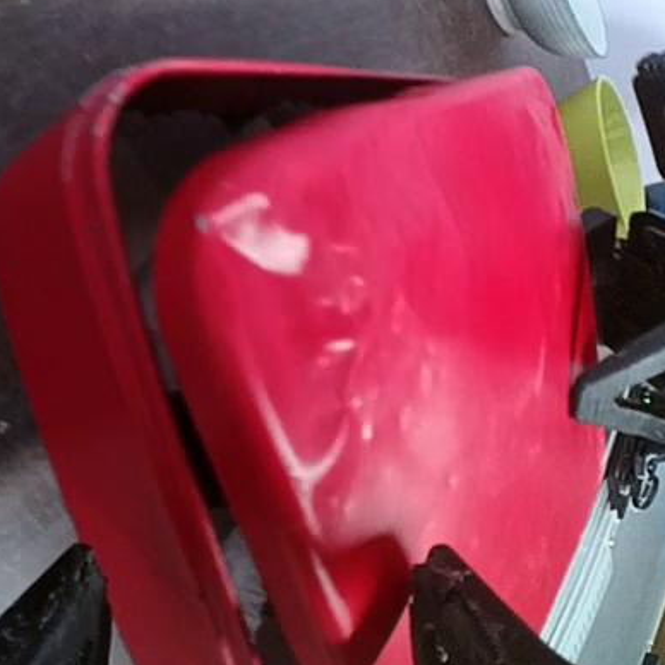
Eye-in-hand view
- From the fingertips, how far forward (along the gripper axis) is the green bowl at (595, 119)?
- 247 mm forward.
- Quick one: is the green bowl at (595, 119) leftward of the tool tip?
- no
